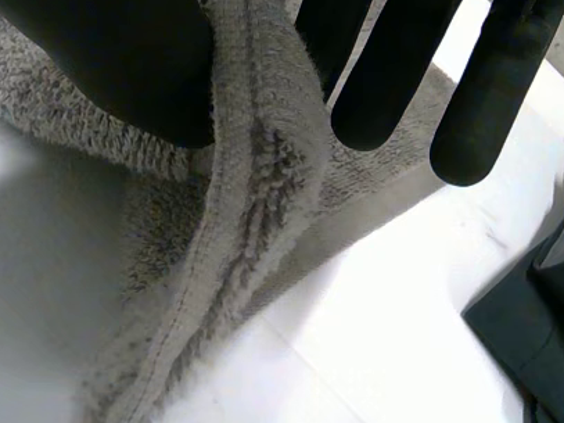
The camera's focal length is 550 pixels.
**Which is further into the scene, pixel (481, 140) or pixel (262, 415)?**
pixel (262, 415)

**How far are pixel (338, 189) and pixel (262, 415) from each other in inches?**
4.4

**Work out how much farther pixel (549, 355) lies from the camera than pixel (124, 276) does. (Unit: inches)**
2.9

**Give me the depth of pixel (338, 189). (Unit: inches)**
9.9

